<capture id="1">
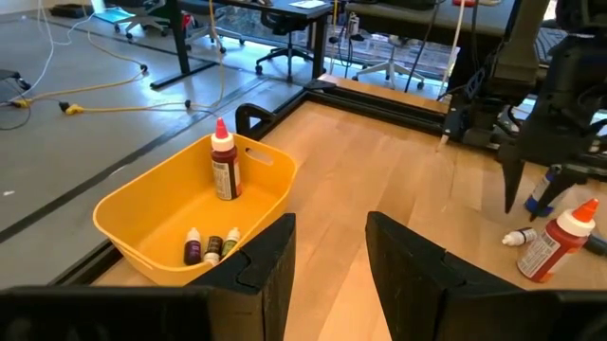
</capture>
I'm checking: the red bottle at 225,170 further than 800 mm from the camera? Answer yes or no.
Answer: No.
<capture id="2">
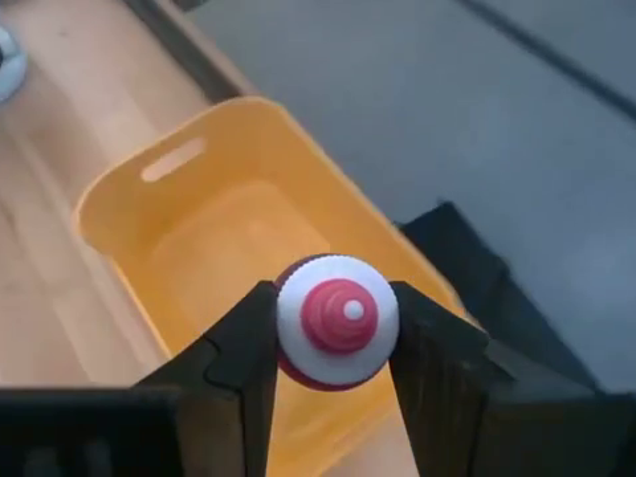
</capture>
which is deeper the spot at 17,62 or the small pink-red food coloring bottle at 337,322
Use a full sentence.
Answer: Comparing the small pink-red food coloring bottle at 337,322 and the spot at 17,62, the more distant object is the spot at 17,62.
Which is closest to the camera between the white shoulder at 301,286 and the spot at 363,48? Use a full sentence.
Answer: Comparing how far the white shoulder at 301,286 and the spot at 363,48 are from the camera, the nearer is the white shoulder at 301,286.
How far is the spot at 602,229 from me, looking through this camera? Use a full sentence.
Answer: Along the camera's viewing axis, the spot at 602,229 is 1273 mm out.
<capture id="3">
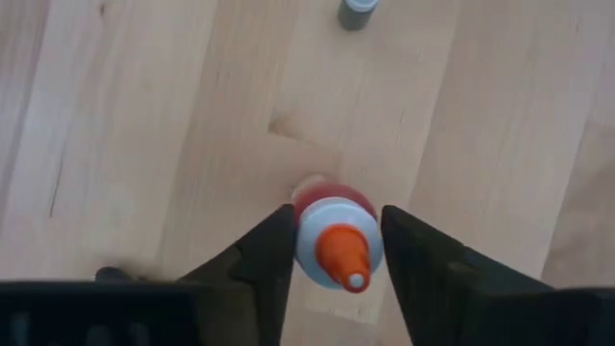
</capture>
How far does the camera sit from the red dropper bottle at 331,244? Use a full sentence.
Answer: The z-distance from the camera to the red dropper bottle at 331,244 is 88 mm.
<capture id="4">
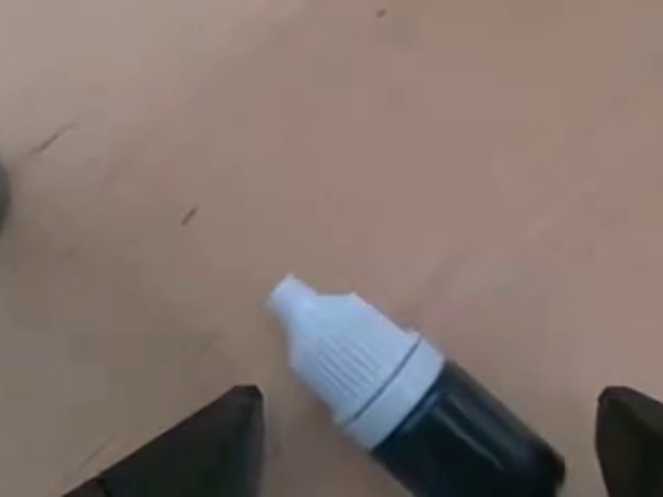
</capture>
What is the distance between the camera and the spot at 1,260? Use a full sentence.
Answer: Measured from the camera, the spot at 1,260 is 111 mm away.
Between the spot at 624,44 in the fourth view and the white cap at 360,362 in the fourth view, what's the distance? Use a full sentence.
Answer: The vector from the spot at 624,44 in the fourth view to the white cap at 360,362 in the fourth view has a length of 75 mm.
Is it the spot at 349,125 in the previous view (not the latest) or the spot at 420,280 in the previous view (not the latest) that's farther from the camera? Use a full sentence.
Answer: Between the spot at 349,125 in the previous view (not the latest) and the spot at 420,280 in the previous view (not the latest), the one lying at greater depth is the spot at 349,125 in the previous view (not the latest).
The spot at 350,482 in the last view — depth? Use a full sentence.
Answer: The image puts the spot at 350,482 in the last view at a depth of 109 mm.
